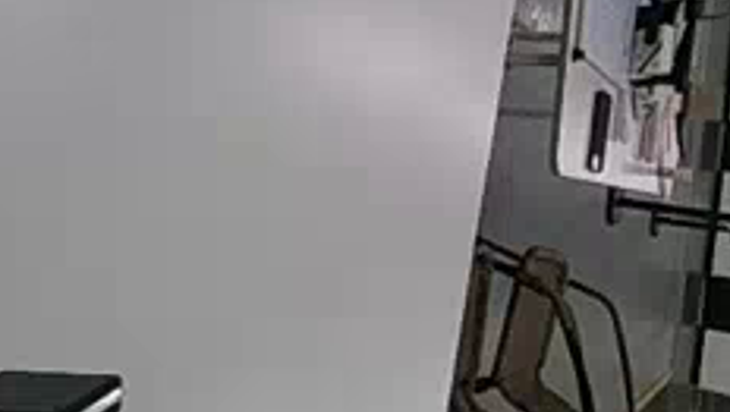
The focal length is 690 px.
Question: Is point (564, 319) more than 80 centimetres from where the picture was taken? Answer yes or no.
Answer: yes

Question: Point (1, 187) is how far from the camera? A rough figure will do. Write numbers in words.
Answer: twenty-six centimetres

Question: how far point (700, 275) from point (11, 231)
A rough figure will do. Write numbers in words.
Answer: nine hundred sixty-eight centimetres

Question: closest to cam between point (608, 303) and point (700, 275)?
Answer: point (608, 303)

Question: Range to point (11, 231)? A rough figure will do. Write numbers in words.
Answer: twenty-six centimetres

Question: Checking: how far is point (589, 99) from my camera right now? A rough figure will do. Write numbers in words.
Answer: one hundred twenty-one centimetres

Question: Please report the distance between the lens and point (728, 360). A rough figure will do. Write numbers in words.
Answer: eight hundred ninety-four centimetres

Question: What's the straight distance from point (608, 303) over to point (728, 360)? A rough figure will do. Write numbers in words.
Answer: eight hundred twenty centimetres

